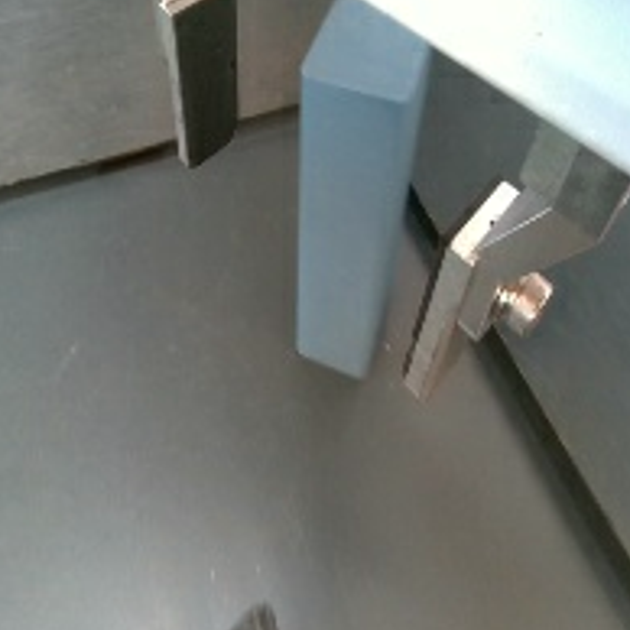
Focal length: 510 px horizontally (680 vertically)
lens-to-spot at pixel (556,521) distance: 0.191m
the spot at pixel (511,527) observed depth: 0.189m
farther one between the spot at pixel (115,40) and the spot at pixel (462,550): the spot at pixel (115,40)
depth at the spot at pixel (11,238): 0.249m
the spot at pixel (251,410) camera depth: 0.207m
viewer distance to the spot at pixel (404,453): 0.201m
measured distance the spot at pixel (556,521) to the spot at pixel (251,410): 0.119m
